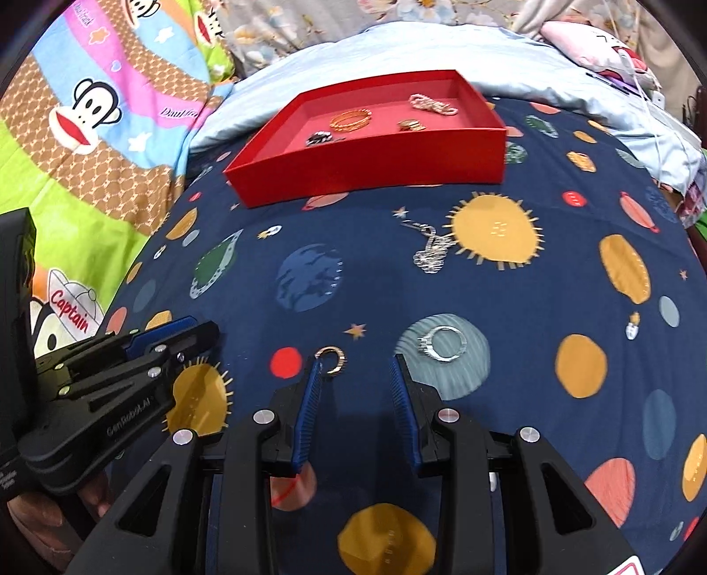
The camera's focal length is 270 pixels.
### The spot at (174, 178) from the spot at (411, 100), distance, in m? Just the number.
0.427

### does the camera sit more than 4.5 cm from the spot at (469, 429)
Yes.

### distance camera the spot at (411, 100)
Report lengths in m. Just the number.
0.295

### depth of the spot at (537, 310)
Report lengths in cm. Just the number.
12.8

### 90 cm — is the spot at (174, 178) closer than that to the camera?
Yes.

